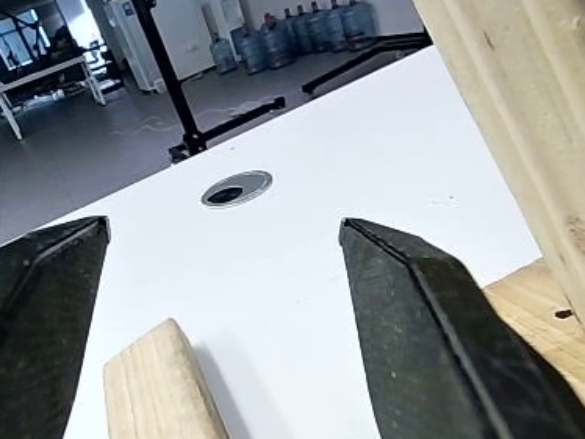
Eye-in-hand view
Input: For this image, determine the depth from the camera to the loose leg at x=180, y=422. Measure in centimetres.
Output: 15.6
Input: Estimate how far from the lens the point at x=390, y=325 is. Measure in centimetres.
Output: 7.9
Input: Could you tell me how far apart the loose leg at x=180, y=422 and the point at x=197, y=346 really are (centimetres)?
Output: 6.6
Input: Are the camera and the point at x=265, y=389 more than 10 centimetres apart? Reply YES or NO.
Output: YES
